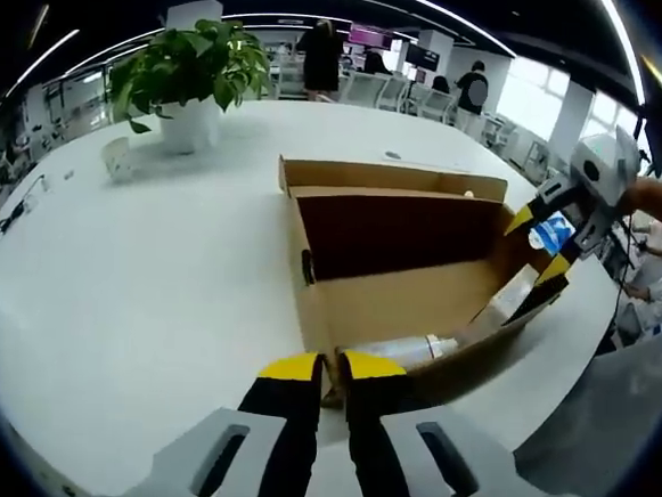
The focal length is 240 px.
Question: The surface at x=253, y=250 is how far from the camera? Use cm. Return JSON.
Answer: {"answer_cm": 27.1}

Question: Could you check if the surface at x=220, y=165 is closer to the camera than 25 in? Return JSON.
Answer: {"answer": true}

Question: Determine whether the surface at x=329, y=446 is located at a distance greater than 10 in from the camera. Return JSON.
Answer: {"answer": false}

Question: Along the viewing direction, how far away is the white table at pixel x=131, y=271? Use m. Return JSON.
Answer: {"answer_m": 0.216}

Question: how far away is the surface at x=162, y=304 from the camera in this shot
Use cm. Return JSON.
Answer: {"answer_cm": 19.9}

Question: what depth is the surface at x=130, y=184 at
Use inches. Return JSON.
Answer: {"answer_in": 13.3}

